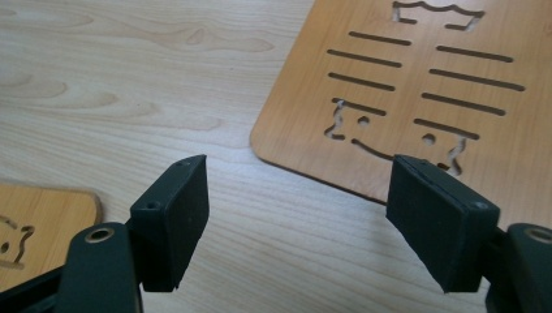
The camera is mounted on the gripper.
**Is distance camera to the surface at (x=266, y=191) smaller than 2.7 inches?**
Nope

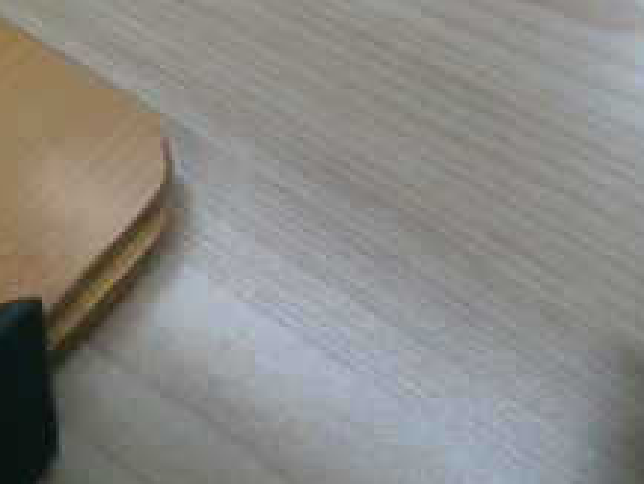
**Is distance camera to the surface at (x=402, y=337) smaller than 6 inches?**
Yep

